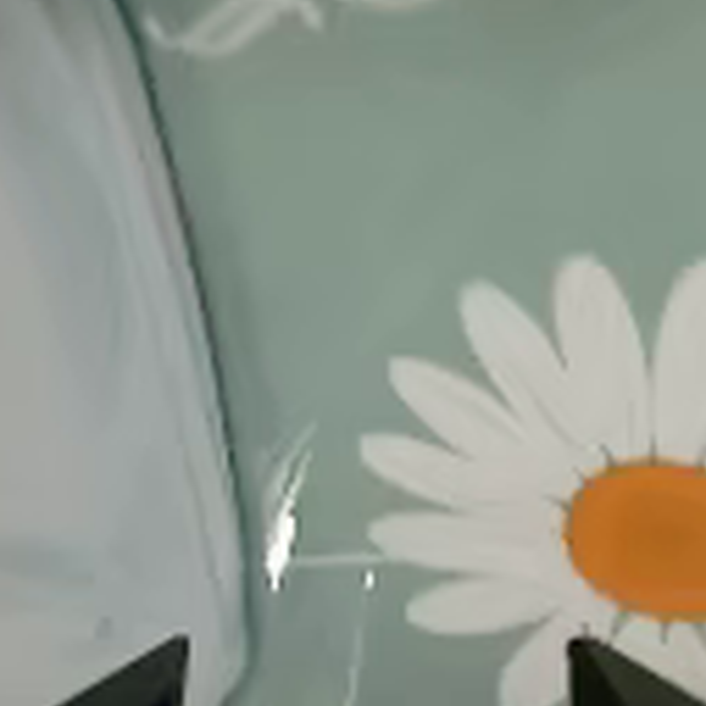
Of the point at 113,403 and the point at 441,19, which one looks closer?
the point at 441,19

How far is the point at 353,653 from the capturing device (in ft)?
0.92

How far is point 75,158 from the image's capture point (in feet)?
0.80

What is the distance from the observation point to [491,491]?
0.24 meters

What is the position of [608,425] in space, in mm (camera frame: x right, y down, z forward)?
(46, 13, 228)

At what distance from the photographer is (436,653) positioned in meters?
0.27

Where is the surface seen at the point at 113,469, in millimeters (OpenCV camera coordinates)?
(-53, 26, 280)

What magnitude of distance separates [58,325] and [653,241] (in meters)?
0.12

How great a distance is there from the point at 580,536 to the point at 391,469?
3.9 cm

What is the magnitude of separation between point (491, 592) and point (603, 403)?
5.2 centimetres

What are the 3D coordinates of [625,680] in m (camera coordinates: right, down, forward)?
(0.037, 0.045, 0.172)

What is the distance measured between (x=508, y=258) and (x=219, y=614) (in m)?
0.12

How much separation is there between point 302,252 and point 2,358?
80 mm

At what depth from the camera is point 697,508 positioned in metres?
0.23

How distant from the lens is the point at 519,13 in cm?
20.2

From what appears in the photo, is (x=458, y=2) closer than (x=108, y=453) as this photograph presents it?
Yes

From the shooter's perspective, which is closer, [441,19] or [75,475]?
[441,19]

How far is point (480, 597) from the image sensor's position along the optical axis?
0.26 meters

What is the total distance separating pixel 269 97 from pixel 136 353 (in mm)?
65

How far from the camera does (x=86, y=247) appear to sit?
25.4 cm

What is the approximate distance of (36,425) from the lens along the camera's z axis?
28.2 centimetres
